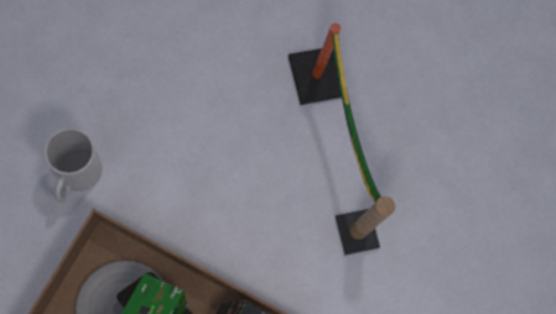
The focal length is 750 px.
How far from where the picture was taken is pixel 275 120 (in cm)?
137.7

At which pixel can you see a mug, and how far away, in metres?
(71, 158), 1.312 metres

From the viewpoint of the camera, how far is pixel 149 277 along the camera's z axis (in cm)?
116.7

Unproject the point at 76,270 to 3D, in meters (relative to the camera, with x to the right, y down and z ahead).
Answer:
(-0.343, 0.192, 1.259)

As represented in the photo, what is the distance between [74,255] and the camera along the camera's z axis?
1240mm

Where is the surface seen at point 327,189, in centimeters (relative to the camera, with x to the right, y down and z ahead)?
(8.8, 5.9, 135.0)

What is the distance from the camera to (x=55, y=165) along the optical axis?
1.271 metres

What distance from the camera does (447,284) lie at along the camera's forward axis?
132.3 cm

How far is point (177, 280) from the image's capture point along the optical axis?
1272 millimetres

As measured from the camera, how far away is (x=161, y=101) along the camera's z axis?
136.4 cm

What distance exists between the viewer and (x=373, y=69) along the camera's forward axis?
142.7 centimetres
